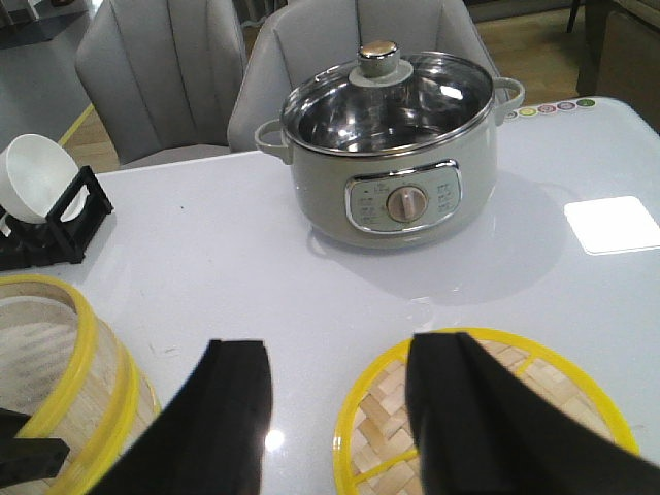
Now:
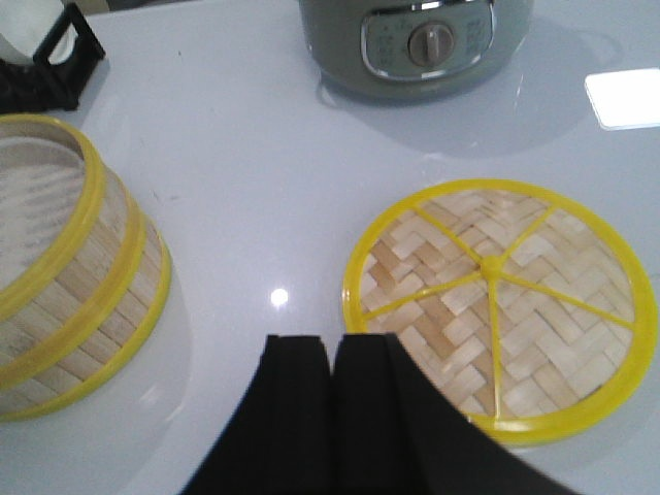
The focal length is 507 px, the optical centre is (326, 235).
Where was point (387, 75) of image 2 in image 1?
[370, 230]
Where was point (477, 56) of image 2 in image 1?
[449, 213]
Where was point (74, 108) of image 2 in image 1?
[80, 262]
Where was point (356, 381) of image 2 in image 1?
on the gripper
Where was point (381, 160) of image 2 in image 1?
[368, 307]
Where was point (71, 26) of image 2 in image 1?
[84, 186]
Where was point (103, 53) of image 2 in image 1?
[111, 208]
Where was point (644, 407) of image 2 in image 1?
out of view
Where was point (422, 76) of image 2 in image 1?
[401, 230]
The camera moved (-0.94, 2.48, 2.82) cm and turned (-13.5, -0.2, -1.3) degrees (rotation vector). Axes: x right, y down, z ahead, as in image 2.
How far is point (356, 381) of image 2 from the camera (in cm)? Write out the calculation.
Match in image 1: it moves with the camera, so can't triangulate
Depth by eye: about 10.2 cm
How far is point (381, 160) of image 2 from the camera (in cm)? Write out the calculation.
Match in image 1: (368, 307)
Lens distortion: small
With the camera's turn undone = (368, 307) rotated by (13.5, 0.2, 1.3) degrees = (369, 188)
Disparity in y = 188 - 160 = 28 px
Pixels from centre = 188 - 235 = -47 px
Depth = (focal length * move down - pixels from centre * move ahead) / disparity = (507 * 2.48 - (-47) * 2.82) / 28 = (1257.36 - (-132.54)) / 28 = 1389.9 / 28 = 49.6 cm
